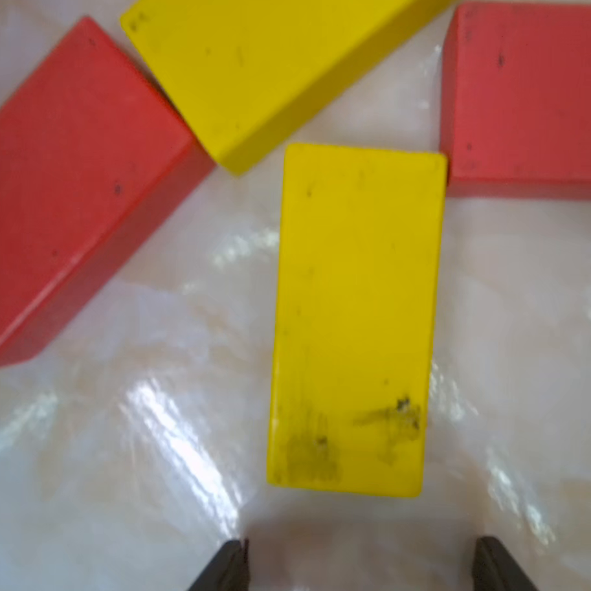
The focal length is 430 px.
With the gripper opened to 5.5 cm, will the slanted yellow oblong block located at (353, 319) fit between the fingers? Write 1 for yes and 0 for no.
1
